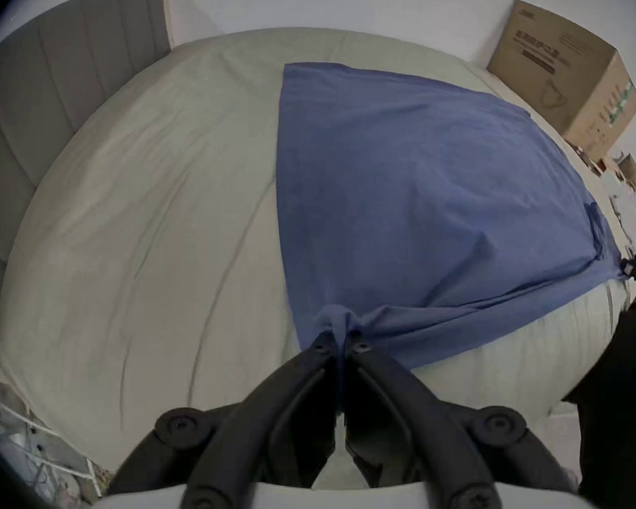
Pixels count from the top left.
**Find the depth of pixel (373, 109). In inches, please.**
9.3

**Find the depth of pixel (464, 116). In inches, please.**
10.2

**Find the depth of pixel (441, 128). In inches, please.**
9.3

